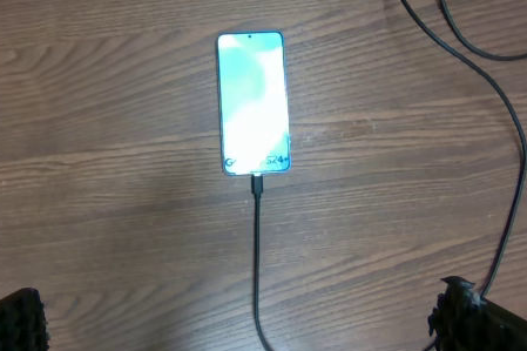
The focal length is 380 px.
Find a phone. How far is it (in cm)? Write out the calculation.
Location: (255, 103)
Opposite edges: (250, 32), (257, 173)
Span in the image = √((257 − 250)² + (173 − 32)²) = 141 px
Physical span ≈ 15.8 cm
Distance from the camera = focal length × physical span ÷ span in the image = 380 × 15.8 ÷ 141 = 42.6 cm
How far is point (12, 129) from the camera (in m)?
0.423
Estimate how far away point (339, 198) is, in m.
0.438
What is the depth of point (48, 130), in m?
0.425
